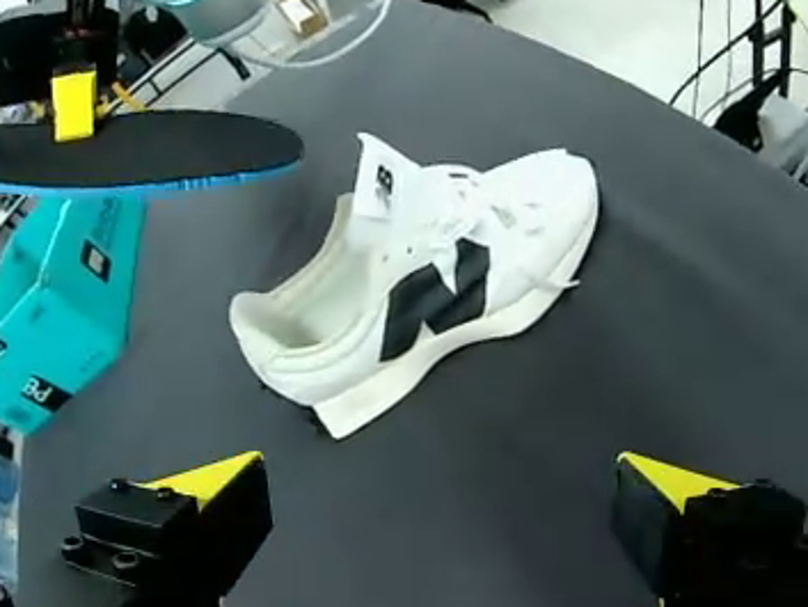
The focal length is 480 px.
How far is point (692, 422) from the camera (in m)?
0.258
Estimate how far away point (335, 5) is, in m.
2.777
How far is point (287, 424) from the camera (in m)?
0.368
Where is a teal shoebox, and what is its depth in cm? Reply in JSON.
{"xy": [51, 324], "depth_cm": 45.2}
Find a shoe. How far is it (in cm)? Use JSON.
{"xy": [442, 257], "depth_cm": 30.9}
